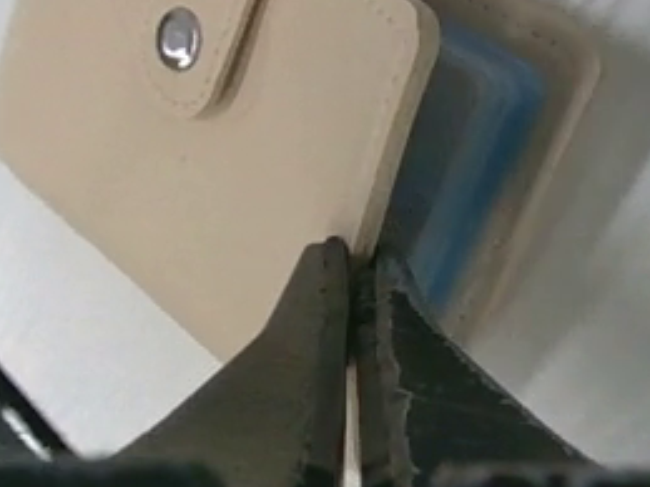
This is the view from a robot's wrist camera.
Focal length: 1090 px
Question: Between the spot at pixel <402, 402> and the spot at pixel <588, 121>, which is at greater depth? Use a full sentence.
Answer: Of the spot at pixel <402, 402> and the spot at pixel <588, 121>, the more remote from the camera is the spot at pixel <588, 121>.

Question: Quick one: depth of the spot at pixel <141, 131>, in centimeters? Round it. Use a full sentence.
Answer: The camera sees the spot at pixel <141, 131> at a depth of 18 centimetres.

Question: I want the one farther from the camera, the spot at pixel <570, 187> or the spot at pixel <317, 387>. Use a full sentence.
Answer: Of the spot at pixel <570, 187> and the spot at pixel <317, 387>, the one farther from the camera is the spot at pixel <570, 187>.

Question: Distance of the spot at pixel <570, 187> relative to the spot at pixel <317, 387>, in centimeters? Round it. Use a full sentence.
Answer: The vector from the spot at pixel <317, 387> to the spot at pixel <570, 187> has a length of 9 centimetres.

Question: Which is more close to camera, the spot at pixel <593, 455> or the spot at pixel <442, 71>? Use a full sentence.
Answer: Checking the spot at pixel <593, 455> against the spot at pixel <442, 71>, the one with less depth is the spot at pixel <442, 71>.

Question: Report the point-to-point distance between the spot at pixel <141, 131> and the spot at pixel <442, 71>. (in centimeters) Round it. Use a full sentence.
Answer: The segment joining the spot at pixel <141, 131> and the spot at pixel <442, 71> has a length of 5 centimetres.

